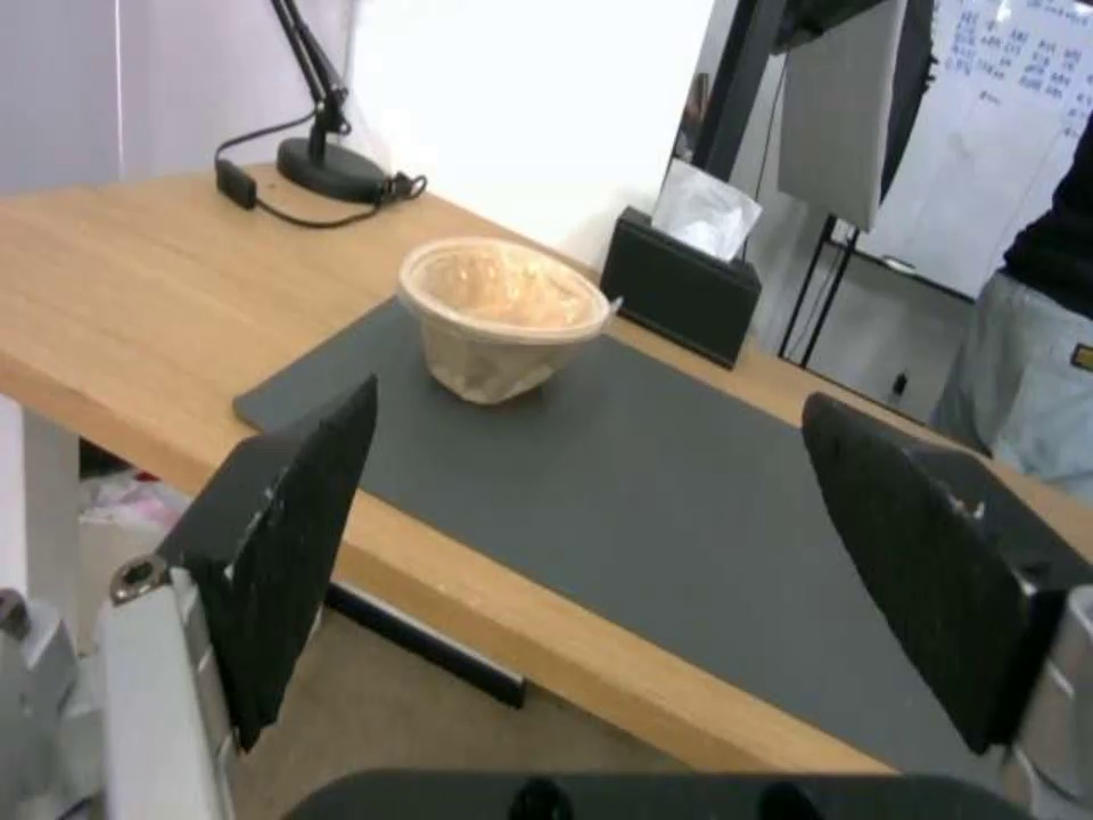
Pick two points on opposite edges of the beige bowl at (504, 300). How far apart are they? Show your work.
Real size: about 13.1 cm
Opposite edges: (479, 238), (539, 384)
Size in the image = sqrt((539 - 479)^2 + (384 - 238)^2) = 158 px
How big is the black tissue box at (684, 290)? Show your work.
Real size: about 19.5 cm
Opposite edges: (608, 253), (749, 321)
Size in the image = sqrt((749 - 608)^2 + (321 - 253)^2) = 157 px
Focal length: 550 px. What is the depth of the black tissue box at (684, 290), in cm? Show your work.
Depth = focal length * real size / size in the image = 550 * 19.5 / 157 = 68.3 cm
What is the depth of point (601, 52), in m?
0.813
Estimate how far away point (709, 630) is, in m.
0.343
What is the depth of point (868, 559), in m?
0.104
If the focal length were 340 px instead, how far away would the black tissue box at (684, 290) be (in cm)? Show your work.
Depth = focal length * real size / size in the image = 340 * 19.5 / 157 = 42.2 cm
